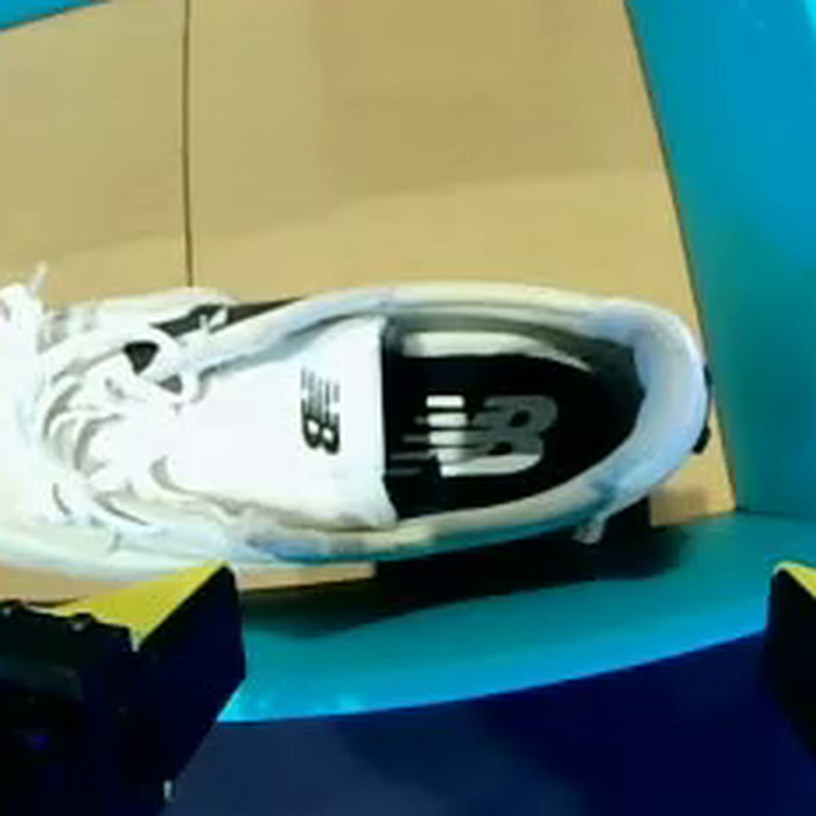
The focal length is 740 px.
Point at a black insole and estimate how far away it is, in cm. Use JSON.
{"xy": [481, 429], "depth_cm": 24.4}
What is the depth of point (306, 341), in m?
0.188
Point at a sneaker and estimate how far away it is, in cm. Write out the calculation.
Position in the image: (372, 425)
Opposite edges: (306, 299), (306, 562)
Size in pixels = 562 - 299 = 263 px
Physical size ≈ 6.8 cm
Distance = focal length * physical size / size in pixels = 740 * 6.8 / 263 = 19.1 cm
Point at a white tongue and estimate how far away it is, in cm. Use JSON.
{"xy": [281, 436], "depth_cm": 18.1}
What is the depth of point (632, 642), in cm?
14.7
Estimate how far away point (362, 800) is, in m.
0.253
